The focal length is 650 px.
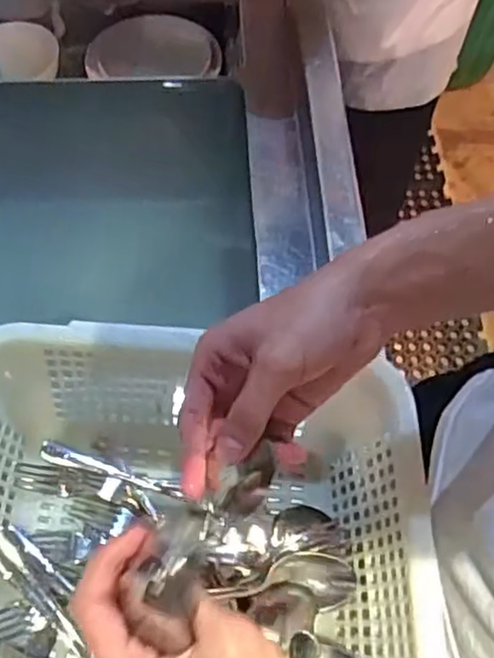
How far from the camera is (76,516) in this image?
1.779 ft

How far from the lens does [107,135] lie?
0.86 m

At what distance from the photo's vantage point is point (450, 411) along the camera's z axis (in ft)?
1.82

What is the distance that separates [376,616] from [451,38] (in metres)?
0.78

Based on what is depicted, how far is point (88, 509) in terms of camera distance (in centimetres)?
54.3

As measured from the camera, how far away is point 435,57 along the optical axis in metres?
0.95

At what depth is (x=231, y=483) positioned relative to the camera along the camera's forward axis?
369 mm

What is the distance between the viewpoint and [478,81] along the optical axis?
199.3cm

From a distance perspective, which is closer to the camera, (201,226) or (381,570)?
(381,570)

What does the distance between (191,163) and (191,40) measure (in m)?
0.48

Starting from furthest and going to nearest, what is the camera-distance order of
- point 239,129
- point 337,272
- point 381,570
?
point 239,129 > point 381,570 > point 337,272

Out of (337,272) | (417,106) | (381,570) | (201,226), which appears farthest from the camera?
(417,106)

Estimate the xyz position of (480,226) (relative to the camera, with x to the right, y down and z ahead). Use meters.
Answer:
(0.120, -0.056, 0.368)

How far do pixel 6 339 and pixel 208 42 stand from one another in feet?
3.09

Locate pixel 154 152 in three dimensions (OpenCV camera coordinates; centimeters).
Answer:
(-13.1, -24.1, 87.3)

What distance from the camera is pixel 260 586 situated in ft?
1.65

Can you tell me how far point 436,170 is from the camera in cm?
185.2

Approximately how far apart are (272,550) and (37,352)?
24.3cm

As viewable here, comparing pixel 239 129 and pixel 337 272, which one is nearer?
pixel 337 272

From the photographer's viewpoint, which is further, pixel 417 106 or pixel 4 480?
pixel 417 106

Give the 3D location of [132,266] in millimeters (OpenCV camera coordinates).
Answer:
(-181, -96, 977)

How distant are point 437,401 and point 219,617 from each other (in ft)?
1.16

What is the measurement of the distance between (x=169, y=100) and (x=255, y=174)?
173 millimetres
